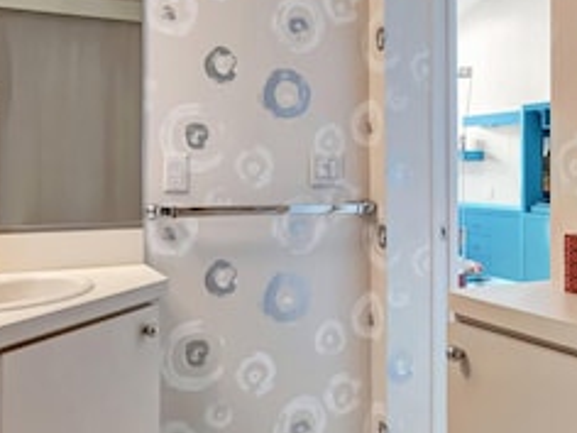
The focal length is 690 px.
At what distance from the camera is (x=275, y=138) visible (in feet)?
7.13

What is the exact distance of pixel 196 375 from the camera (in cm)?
215

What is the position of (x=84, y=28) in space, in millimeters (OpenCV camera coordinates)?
(-560, -538, 2003)

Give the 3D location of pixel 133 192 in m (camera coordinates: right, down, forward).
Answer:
(-0.43, -0.08, 2.06)

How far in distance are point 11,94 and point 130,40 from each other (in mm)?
350

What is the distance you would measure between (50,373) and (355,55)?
135 centimetres

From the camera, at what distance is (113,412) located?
158 cm

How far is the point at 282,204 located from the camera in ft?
7.18

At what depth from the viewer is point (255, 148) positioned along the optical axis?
84.9 inches

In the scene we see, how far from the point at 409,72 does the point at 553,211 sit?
0.84m

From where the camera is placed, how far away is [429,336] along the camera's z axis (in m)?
2.27

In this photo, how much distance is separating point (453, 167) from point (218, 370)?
989mm

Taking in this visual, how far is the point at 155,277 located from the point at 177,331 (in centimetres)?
36

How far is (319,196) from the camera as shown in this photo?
2233mm

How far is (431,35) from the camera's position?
2.19 meters

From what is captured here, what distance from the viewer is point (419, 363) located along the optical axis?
227 centimetres

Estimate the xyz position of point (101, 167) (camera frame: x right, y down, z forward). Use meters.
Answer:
(-0.51, -0.15, 2.04)

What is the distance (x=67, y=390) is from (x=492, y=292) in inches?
33.9
